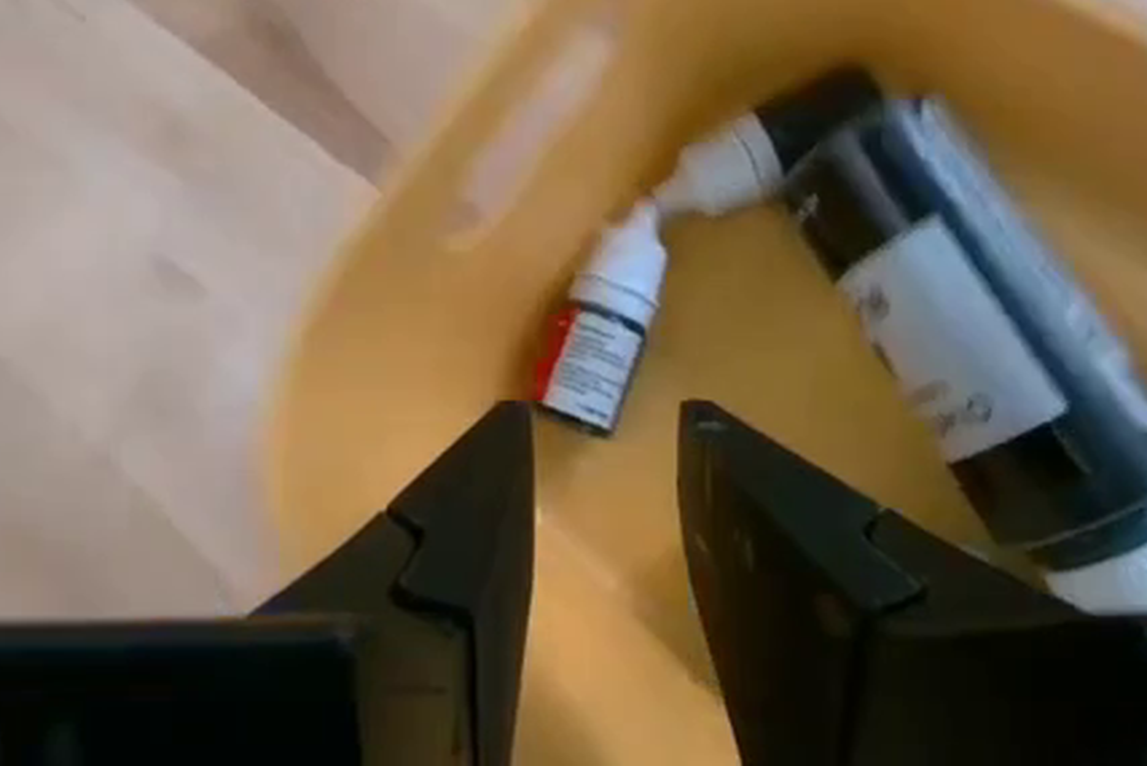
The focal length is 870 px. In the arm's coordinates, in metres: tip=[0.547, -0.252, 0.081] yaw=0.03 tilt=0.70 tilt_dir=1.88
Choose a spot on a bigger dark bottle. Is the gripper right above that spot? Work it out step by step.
Bigger dark bottle: pixel (979, 348)
Spot straight below the gripper: (664, 481)
Offset right in the picture ≈ 0.055 m
Offset up in the picture ≈ 0.017 m
Picture right, in the arm's axes = (cos(yaw), sin(yaw)) = (cos(0.03), sin(0.03)) = (1.000, 0.030)
Picture up, in the arm's axes = (-sin(yaw), cos(yaw)) = (-0.030, 1.000)
Move = offset right * picture right + offset up * picture up = 0.055 * (1.000, 0.030) + 0.017 * (-0.030, 1.000) = (0.054, 0.019) m
Target = tip + move = (0.547, -0.252) + (0.054, 0.019) = (0.601, -0.233) m
Length of the move = sqrt(0.054^2 + 0.019^2) = 0.057 m
Lined up (within 0.02 m)? 0.057 >= 0.02, so no
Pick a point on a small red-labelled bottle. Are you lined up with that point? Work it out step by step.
Small red-labelled bottle: pixel (597, 331)
Spot straight below the gripper: (664, 481)
Offset right in the picture ≈ -0.009 m
Offset up in the picture ≈ 0.026 m
Picture right, in the arm's axes = (cos(yaw), sin(yaw)) = (cos(0.03), sin(0.03)) = (1.000, 0.030)
Picture up, in the arm's axes = (-sin(yaw), cos(yaw)) = (-0.030, 1.000)
Move = offset right * picture right + offset up * picture up = -0.009 * (1.000, 0.030) + 0.026 * (-0.030, 1.000) = (-0.010, 0.026) m
Target = tip + move = (0.547, -0.252) + (-0.010, 0.026) = (0.537, -0.226) m
Length of the move = sqrt((-0.010)^2 + 0.026^2) = 0.028 m
Lined up (within 0.02 m)? 0.028 >= 0.02, so no
